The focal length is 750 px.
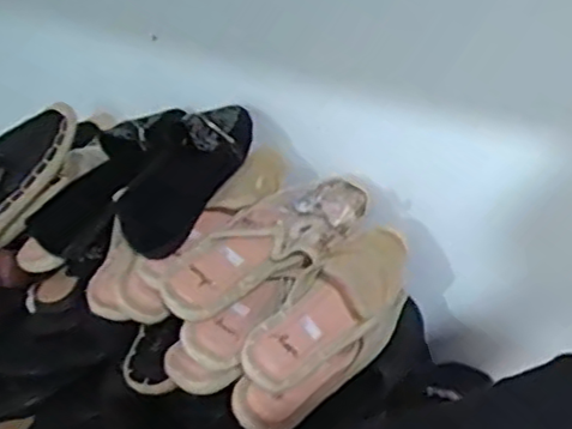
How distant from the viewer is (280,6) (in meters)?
0.950

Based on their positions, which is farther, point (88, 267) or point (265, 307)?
point (88, 267)

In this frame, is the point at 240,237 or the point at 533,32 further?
the point at 533,32

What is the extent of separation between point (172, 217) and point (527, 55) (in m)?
0.592

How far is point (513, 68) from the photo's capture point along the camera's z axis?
1126 millimetres

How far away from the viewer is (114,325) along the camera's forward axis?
0.761 m

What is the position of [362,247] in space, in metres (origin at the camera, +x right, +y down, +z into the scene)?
(0.076, 0.033, 0.739)

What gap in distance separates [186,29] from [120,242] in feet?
0.974

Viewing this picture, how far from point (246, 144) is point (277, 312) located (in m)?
0.207

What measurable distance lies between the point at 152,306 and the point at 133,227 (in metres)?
0.103

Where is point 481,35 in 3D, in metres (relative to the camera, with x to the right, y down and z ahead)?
(0.285, -0.261, 1.091)

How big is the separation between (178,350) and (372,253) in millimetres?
210

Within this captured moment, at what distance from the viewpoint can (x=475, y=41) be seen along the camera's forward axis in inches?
43.19

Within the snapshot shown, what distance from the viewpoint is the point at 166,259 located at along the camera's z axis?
2.328 ft

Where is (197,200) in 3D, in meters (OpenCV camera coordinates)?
(-0.093, -0.014, 0.782)

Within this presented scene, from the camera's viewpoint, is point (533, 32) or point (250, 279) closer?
point (250, 279)

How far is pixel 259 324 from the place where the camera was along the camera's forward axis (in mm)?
683

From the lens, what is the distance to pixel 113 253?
2.568ft

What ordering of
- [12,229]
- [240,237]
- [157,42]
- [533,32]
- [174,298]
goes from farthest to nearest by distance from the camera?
[533,32]
[157,42]
[12,229]
[240,237]
[174,298]

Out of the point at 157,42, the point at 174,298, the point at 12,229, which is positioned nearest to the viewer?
the point at 174,298

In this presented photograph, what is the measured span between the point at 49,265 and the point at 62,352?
94mm

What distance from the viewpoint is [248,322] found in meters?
0.708

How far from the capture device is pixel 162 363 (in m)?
0.682
